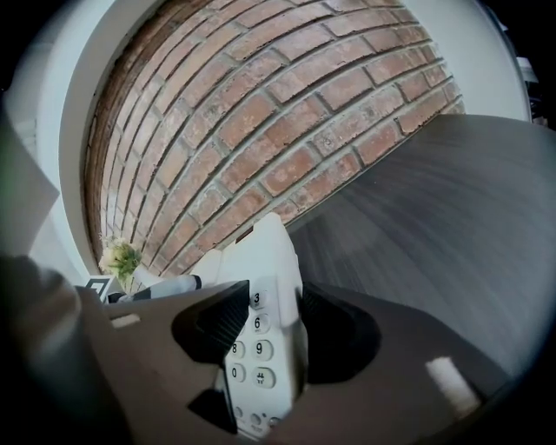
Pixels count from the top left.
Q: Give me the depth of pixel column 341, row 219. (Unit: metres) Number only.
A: 0.180
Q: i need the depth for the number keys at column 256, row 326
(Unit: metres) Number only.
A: 0.085
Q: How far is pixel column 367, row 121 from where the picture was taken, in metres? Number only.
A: 0.184
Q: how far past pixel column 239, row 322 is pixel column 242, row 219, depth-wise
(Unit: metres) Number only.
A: 0.210
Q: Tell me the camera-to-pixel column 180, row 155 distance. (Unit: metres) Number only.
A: 0.226
